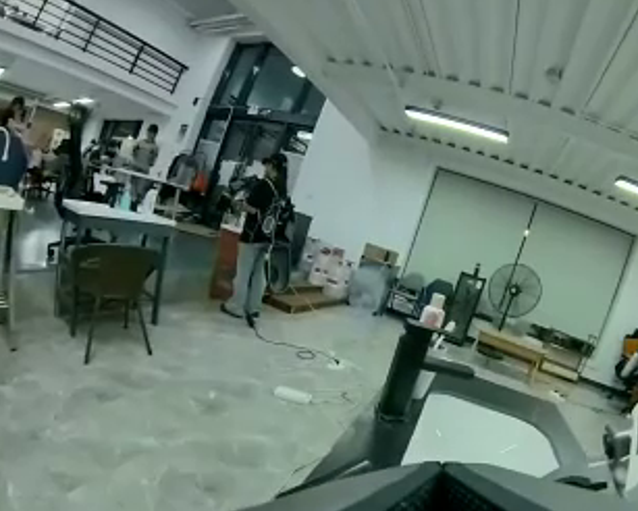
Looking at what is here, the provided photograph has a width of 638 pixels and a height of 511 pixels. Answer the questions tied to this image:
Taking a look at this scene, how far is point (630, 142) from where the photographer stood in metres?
2.00

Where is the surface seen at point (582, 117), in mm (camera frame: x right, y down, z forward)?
(2362, -1505, 2250)

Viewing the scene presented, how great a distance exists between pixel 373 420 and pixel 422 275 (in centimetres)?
434.0

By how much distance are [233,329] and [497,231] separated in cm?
365.1

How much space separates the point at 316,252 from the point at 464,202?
2.33 m

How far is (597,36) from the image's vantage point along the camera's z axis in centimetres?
139.6

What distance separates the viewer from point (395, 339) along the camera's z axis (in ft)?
12.05

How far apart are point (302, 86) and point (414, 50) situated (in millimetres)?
2815

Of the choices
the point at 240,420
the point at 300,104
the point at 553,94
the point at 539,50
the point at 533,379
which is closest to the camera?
the point at 240,420

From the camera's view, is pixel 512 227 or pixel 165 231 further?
pixel 512 227

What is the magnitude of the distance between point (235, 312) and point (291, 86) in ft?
12.96

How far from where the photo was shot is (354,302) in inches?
192.58

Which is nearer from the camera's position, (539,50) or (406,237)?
(539,50)

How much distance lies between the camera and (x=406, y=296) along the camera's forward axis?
184.53 inches

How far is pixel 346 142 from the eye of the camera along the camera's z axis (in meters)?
5.25

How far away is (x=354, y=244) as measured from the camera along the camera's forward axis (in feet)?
16.56

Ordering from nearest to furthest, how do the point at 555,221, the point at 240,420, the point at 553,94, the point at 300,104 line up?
1. the point at 240,420
2. the point at 553,94
3. the point at 555,221
4. the point at 300,104

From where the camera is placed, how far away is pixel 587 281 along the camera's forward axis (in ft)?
11.09

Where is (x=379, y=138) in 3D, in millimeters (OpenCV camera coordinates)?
(862, -1882, 4951)

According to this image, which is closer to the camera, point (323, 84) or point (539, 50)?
point (539, 50)

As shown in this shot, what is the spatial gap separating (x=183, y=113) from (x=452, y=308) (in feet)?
20.23

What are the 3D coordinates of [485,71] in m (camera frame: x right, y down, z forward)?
(1.379, -1.803, 2.516)

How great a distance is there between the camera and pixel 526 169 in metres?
3.91
